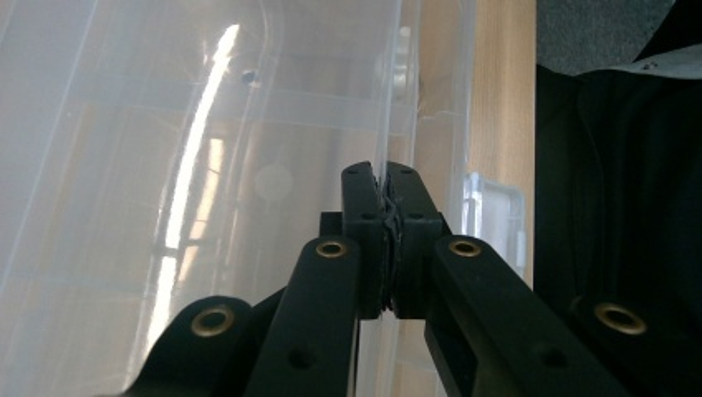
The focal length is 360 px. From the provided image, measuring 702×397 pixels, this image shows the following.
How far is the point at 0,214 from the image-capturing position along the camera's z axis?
7.71 inches

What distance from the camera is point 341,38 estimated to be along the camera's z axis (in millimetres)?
232

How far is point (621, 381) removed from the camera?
2.01 inches

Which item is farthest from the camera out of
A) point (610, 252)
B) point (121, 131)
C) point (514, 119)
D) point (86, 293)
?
point (514, 119)

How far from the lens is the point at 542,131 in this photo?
32.7 cm

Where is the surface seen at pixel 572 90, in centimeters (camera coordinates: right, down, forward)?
(22.0, -10.8, 35.5)

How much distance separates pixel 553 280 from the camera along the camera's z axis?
0.270 meters

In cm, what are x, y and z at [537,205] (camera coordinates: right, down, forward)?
(15.1, 0.6, 29.1)

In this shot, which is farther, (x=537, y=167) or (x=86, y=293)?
(x=537, y=167)

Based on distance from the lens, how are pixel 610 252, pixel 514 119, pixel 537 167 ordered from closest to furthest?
pixel 610 252 → pixel 514 119 → pixel 537 167

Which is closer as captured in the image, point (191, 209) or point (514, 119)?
point (191, 209)

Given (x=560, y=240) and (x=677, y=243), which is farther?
(x=560, y=240)

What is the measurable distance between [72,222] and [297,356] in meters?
0.207

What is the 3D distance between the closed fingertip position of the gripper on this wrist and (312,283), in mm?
50

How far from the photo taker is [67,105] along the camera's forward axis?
8.25 inches

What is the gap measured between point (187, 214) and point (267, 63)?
10.7 centimetres

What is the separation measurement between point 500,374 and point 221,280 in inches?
7.14

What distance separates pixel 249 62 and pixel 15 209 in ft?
0.510

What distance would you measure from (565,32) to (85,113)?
1.140 meters

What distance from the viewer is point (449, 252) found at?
75 millimetres

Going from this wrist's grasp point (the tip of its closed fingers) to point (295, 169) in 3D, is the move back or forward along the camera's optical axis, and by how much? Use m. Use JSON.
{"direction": "forward", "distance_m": 0.108}

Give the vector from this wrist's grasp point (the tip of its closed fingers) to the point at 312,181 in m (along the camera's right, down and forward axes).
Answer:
(-0.033, -0.018, 0.107)

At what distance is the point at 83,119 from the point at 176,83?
0.185 ft

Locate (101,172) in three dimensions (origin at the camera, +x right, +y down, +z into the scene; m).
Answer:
(-0.144, -0.015, 0.206)

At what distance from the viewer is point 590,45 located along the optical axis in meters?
0.964

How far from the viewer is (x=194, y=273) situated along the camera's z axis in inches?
7.98

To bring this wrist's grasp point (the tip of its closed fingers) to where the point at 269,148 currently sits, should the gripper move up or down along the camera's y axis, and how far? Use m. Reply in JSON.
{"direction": "up", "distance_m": 0.039}
